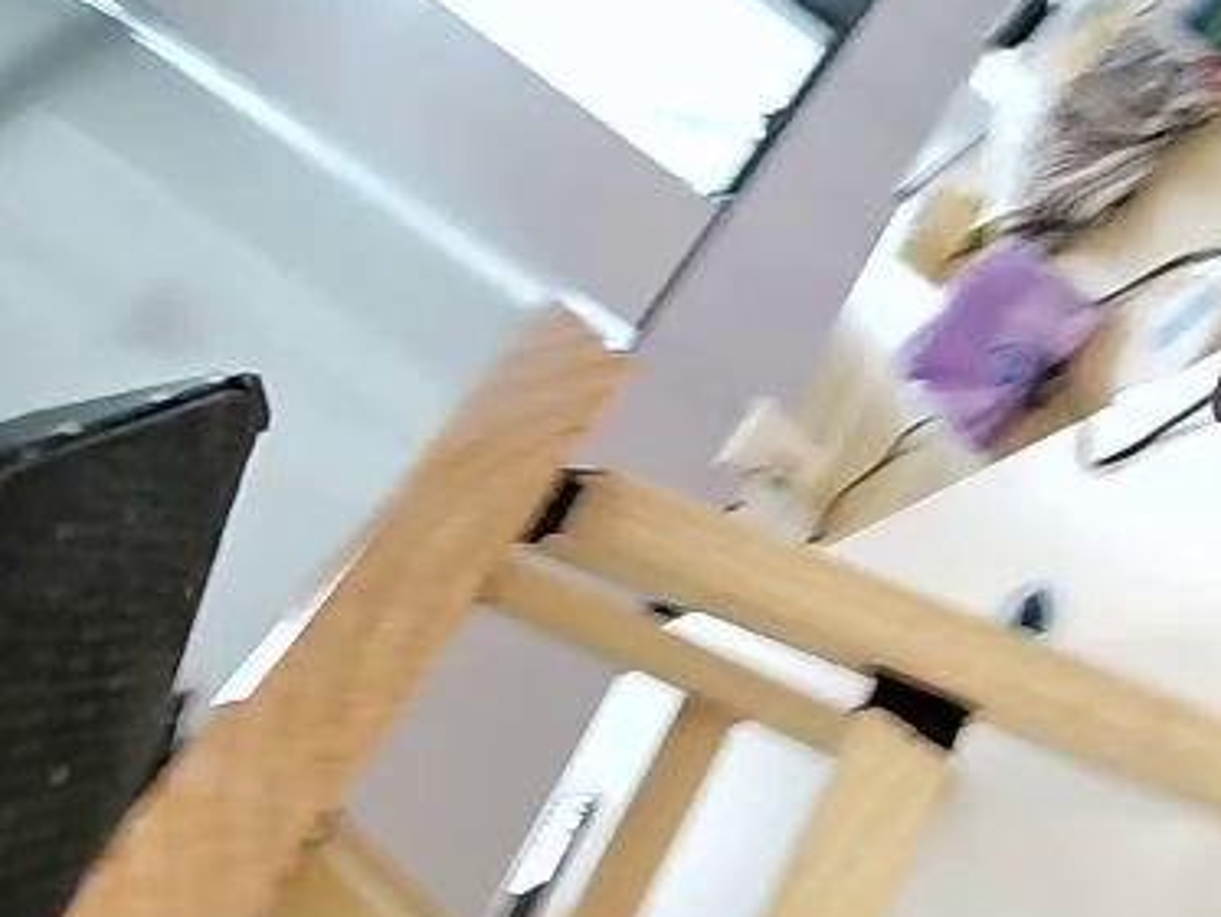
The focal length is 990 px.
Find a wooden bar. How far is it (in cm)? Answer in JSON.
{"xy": [636, 535], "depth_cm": 23.7}
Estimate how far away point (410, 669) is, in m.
0.177
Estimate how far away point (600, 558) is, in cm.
23.5
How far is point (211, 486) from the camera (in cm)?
8.6
